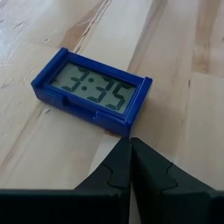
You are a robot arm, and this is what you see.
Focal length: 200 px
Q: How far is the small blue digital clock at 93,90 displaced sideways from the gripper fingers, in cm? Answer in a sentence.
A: Laterally, the small blue digital clock at 93,90 lies away from the gripper tips by 1.9 cm to the left.
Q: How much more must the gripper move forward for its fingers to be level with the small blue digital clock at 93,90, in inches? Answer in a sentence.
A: The fingertips would come level with the small blue digital clock at 93,90 after a forward move of 0.2 in.
